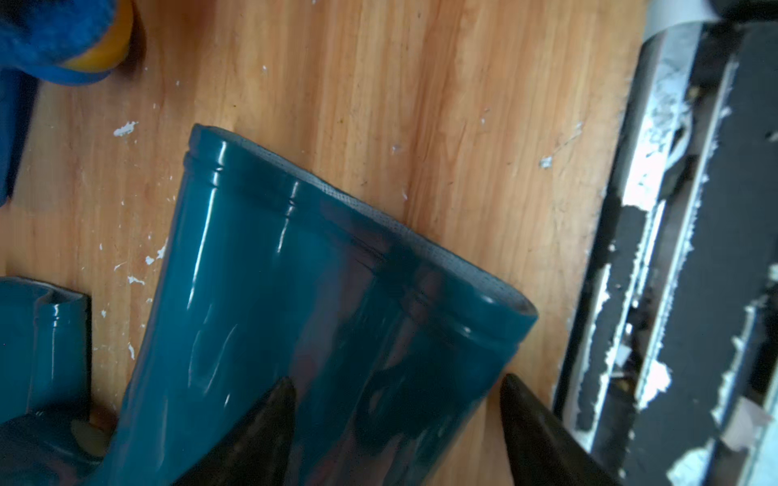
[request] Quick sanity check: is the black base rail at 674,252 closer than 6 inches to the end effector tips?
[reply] Yes.
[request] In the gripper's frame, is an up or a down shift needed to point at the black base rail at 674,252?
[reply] Up.
